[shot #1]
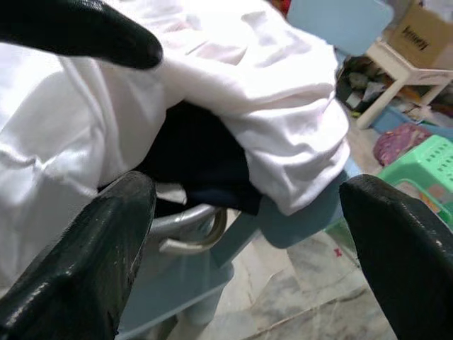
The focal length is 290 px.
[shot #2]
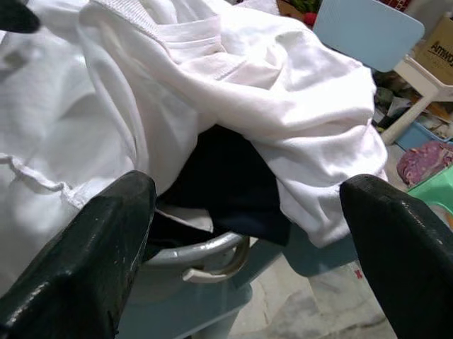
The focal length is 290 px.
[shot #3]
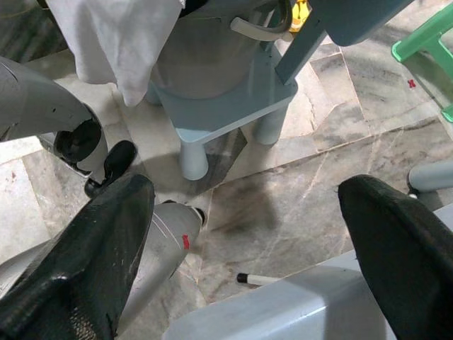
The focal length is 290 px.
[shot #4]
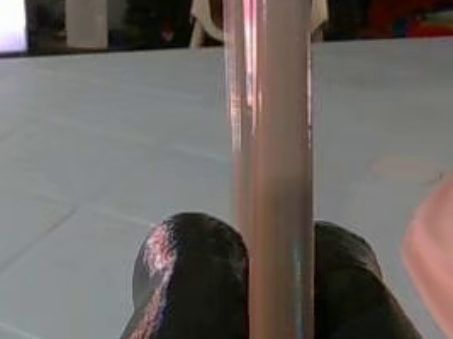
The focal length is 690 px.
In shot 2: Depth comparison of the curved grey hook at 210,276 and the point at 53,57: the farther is the curved grey hook at 210,276.
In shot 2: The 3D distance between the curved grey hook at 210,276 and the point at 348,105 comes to 22 centimetres.
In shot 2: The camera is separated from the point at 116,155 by 20 centimetres.
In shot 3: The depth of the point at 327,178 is 84 centimetres.
